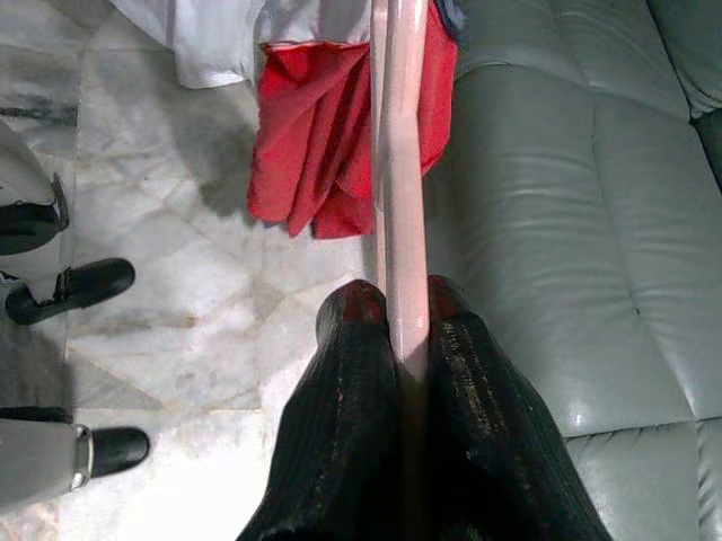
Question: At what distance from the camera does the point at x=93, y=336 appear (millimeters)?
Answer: Depth: 729mm.

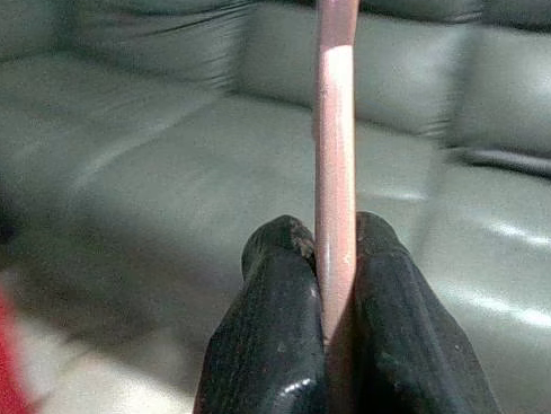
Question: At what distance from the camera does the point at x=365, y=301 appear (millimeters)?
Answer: Depth: 64mm.

